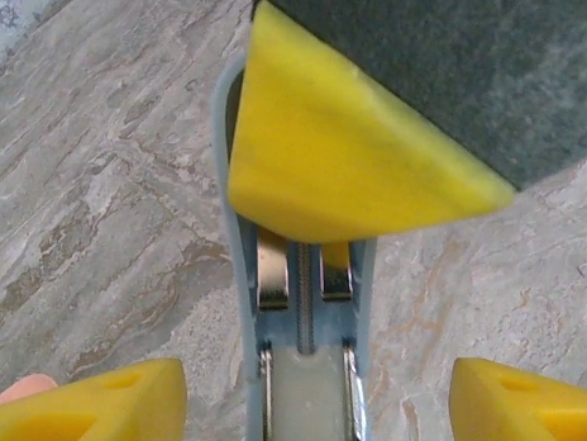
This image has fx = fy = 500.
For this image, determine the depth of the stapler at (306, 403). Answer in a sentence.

It's about 9cm away.

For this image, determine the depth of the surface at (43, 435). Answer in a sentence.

It's about 7cm away.

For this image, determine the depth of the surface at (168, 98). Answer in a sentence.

It's about 45cm away.

